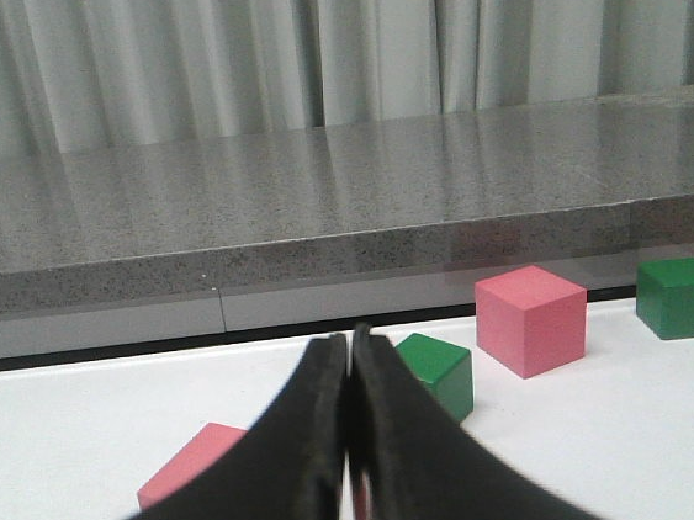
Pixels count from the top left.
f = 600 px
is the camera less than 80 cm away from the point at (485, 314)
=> yep
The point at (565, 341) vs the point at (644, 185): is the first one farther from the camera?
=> nope
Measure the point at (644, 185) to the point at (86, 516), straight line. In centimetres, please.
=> 53.2
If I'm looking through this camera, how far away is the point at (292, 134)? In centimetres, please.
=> 106.8
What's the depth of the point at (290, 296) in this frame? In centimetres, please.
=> 56.1
